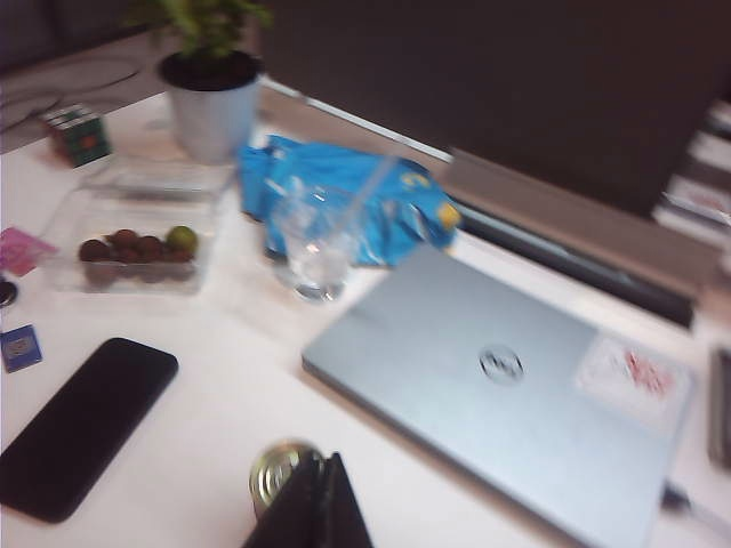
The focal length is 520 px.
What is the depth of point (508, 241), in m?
0.688
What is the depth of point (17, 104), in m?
2.592
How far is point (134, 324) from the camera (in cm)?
53.7
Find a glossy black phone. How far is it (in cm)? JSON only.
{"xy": [57, 459], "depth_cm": 41.8}
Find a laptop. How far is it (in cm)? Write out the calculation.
Position in the image: (556, 410)
Opposite edges: (370, 292), (665, 475)
Apparent size = √((665 - 370)² + (475 - 292)²) = 347 px
Physical size ≈ 31.3 cm
Depth = focal length · physical size / apparent size = 520 · 31.3 / 347 = 46.9 cm
